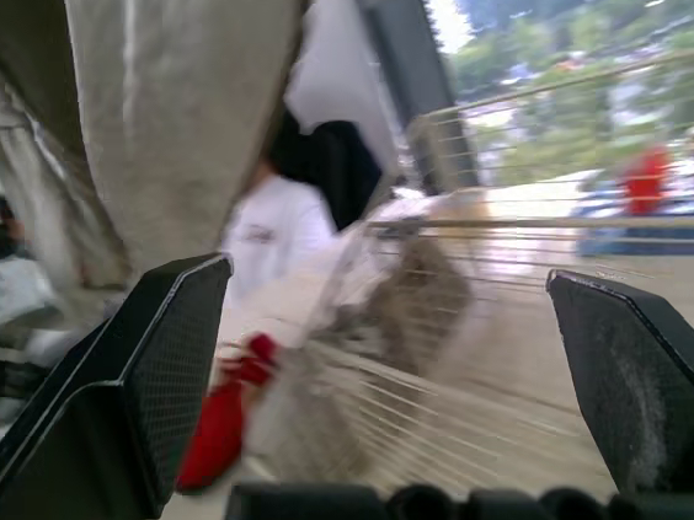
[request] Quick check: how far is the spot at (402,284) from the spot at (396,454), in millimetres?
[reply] 144 mm
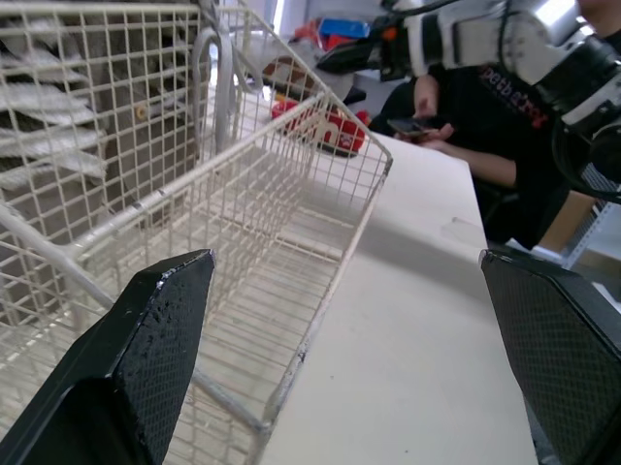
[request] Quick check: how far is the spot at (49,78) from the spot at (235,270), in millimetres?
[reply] 171 mm
